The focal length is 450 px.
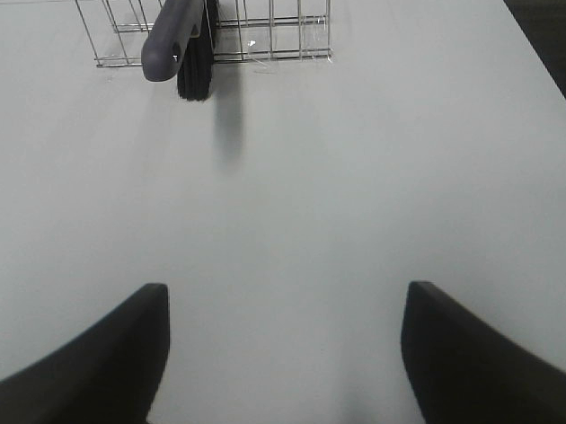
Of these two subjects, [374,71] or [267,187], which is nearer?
[267,187]

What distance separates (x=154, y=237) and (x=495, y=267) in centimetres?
29.8

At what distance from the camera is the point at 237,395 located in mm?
328

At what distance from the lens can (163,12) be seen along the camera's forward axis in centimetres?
41.0

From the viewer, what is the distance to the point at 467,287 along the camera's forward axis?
0.37m

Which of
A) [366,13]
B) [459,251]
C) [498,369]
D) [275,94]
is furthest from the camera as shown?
[366,13]

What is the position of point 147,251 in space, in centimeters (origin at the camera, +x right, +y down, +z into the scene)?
(-12.0, 3.5, 40.2)

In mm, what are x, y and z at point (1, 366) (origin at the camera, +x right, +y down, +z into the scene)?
(-212, 116, 347)

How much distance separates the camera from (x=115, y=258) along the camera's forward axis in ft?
1.31

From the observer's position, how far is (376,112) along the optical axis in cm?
50.0

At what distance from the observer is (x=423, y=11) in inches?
24.29

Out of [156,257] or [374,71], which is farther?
[374,71]

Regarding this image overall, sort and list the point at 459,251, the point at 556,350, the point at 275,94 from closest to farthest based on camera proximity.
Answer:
the point at 556,350
the point at 459,251
the point at 275,94

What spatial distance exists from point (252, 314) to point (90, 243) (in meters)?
0.17

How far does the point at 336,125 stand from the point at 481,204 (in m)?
0.17

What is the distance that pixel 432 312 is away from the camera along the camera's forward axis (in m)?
0.11

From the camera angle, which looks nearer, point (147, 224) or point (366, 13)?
point (147, 224)

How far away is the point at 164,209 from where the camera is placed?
16.88 inches

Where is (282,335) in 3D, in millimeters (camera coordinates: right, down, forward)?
(0, 96, 353)

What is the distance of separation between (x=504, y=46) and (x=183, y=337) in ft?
1.68

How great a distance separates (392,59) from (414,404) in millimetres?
404

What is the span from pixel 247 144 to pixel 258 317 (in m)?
0.20

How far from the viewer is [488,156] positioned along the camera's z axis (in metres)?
0.45
